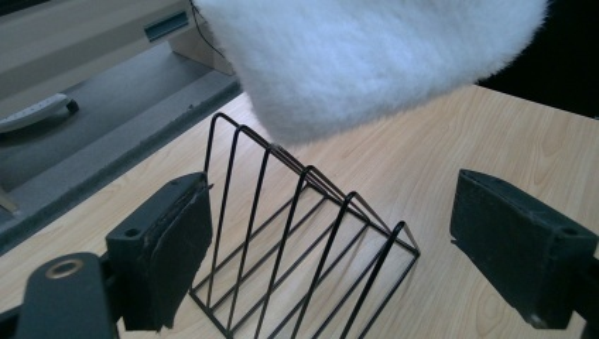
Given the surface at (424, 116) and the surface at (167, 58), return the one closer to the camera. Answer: The surface at (424, 116)
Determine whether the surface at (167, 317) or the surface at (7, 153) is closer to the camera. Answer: The surface at (167, 317)
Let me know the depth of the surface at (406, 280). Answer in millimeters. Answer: 314 mm
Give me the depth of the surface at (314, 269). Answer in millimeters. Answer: 330 mm
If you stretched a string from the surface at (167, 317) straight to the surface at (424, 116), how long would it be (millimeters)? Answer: 484 mm
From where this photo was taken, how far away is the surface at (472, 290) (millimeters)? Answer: 302 mm
